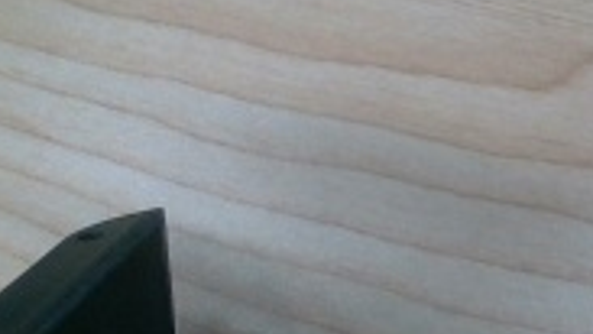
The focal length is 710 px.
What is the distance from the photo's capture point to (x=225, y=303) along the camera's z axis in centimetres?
10.5

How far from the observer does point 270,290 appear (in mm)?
105

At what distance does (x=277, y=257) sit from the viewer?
4.26 inches

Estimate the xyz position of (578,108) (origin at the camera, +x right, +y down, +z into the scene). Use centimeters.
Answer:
(4.8, -1.0, 11.6)

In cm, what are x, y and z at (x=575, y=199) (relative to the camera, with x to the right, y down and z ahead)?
(4.4, 0.5, 10.7)

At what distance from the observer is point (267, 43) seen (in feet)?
0.431

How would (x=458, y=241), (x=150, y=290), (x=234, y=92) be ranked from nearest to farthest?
(x=150, y=290) → (x=458, y=241) → (x=234, y=92)

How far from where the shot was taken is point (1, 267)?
11.3 centimetres

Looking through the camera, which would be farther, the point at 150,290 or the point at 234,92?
the point at 234,92

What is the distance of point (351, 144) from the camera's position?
117mm

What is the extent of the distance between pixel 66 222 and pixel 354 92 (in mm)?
52

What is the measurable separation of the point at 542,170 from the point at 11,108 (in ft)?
0.299

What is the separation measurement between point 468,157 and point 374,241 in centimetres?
2.2

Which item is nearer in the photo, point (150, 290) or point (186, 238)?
point (150, 290)

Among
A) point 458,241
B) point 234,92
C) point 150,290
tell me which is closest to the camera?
point 150,290

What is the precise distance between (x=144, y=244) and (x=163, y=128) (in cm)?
4.3

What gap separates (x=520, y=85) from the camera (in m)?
0.120

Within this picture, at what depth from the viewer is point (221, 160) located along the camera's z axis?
119mm

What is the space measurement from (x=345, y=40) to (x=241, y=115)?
0.078ft

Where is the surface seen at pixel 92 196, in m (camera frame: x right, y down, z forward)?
(-0.032, 0.005, 0.118)

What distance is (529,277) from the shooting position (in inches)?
3.98

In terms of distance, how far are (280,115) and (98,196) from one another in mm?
32
